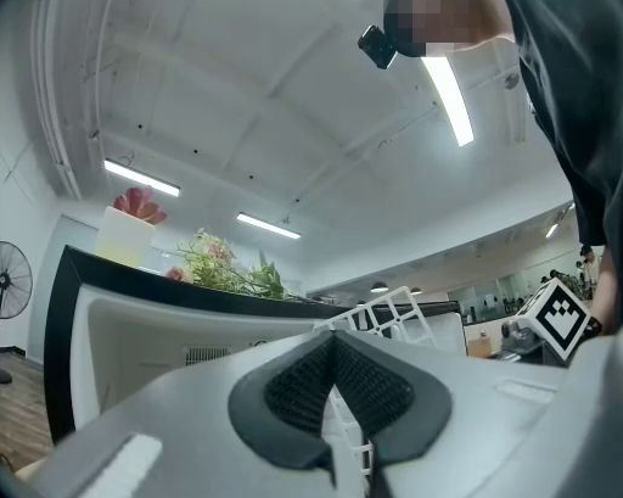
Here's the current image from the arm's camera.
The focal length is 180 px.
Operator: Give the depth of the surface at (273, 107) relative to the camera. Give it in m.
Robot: The surface at (273, 107) sits about 2.23 metres away.
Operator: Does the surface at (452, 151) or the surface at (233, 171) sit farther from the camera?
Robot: It's the surface at (233, 171).
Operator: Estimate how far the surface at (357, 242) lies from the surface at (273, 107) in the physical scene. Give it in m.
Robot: Approximately 3.24 metres.
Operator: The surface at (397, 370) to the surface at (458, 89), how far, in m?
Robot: 2.16 metres or so.
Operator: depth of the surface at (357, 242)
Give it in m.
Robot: It's roughly 4.29 metres from the lens.
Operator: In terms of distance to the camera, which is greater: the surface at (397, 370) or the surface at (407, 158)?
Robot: The surface at (407, 158), I'd say.
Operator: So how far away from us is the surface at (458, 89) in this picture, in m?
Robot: Looks like 1.00 metres.
